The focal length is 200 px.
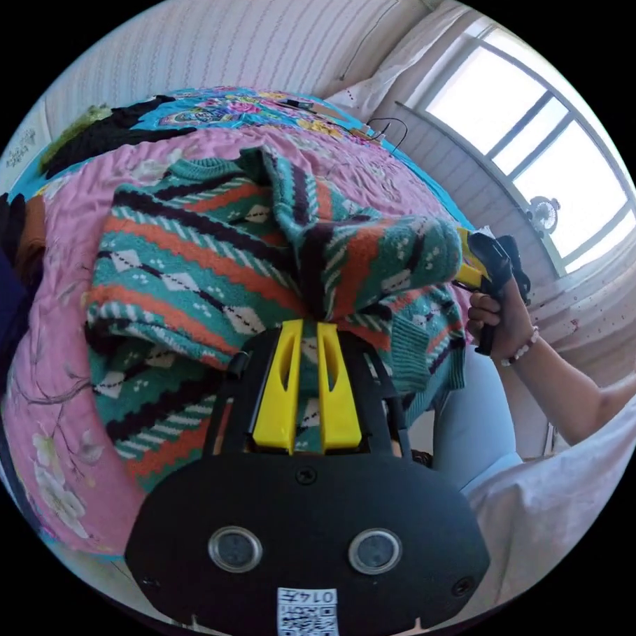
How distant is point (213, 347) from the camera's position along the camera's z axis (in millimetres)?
154

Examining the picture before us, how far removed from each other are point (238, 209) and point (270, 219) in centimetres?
5.3

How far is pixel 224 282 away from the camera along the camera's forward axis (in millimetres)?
199

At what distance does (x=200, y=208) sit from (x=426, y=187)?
97.7 cm

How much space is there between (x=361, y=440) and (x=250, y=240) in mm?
242

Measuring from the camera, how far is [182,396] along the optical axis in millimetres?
151

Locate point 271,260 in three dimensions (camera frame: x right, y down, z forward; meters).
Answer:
(-0.057, -0.070, 0.231)

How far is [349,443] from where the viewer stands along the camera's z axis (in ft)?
0.20

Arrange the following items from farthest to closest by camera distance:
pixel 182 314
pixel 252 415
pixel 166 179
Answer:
pixel 166 179 → pixel 182 314 → pixel 252 415

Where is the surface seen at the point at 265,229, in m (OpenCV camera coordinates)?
(-0.076, -0.129, 0.267)

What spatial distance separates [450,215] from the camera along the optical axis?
72.4 centimetres

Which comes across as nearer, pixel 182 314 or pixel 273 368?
pixel 273 368

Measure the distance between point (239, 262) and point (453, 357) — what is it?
41.7cm

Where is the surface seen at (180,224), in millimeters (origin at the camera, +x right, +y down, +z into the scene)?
(-174, -120, 198)

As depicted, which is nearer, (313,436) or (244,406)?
(244,406)

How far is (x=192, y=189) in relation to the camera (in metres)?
0.24

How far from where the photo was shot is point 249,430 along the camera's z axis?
61mm

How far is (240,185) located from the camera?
0.26 m

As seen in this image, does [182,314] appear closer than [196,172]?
Yes

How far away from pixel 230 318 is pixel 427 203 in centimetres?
83.7

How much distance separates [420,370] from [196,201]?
42.5 cm

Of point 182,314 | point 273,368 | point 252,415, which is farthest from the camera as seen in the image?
point 182,314

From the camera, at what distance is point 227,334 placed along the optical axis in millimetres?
173
